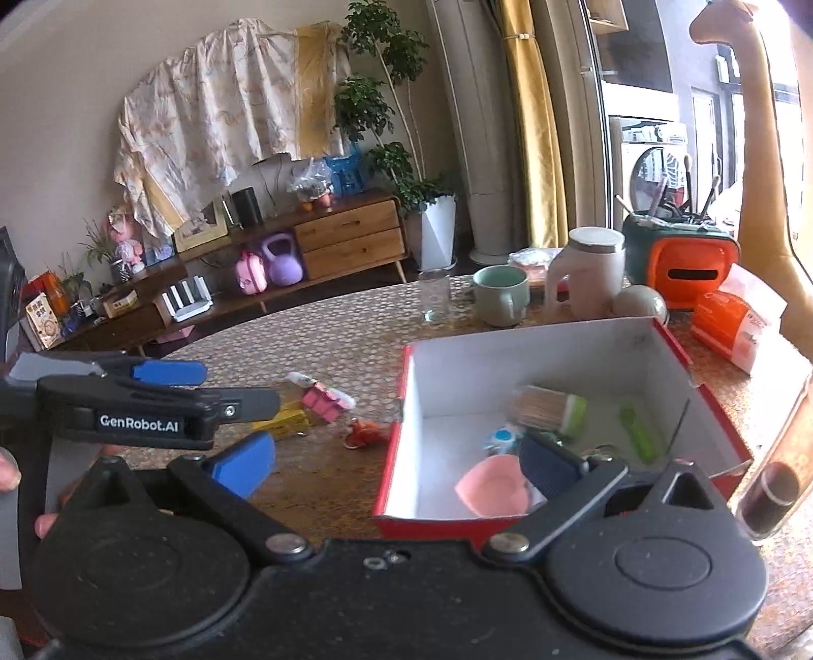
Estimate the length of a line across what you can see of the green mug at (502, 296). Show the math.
True size: about 8.5 cm
Opposite edges: (474, 299), (530, 294)
Size in the image = sqrt((530 - 474)^2 + (299 - 294)^2) = 56 px
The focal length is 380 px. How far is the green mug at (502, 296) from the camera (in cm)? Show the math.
Depth = focal length * true size / size in the image = 380 * 8.5 / 56 = 57.7 cm
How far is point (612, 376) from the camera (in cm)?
37.9
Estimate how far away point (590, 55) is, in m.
1.09
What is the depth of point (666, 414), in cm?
31.0
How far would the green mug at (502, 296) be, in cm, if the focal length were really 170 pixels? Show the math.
Depth = focal length * true size / size in the image = 170 * 8.5 / 56 = 25.8 cm
